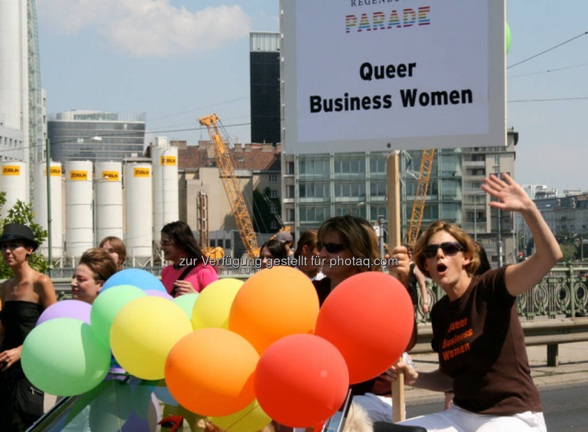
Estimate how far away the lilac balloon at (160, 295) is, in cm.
394.7
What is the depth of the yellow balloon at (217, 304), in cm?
332.6
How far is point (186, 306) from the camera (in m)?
3.744
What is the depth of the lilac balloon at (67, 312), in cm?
392.2
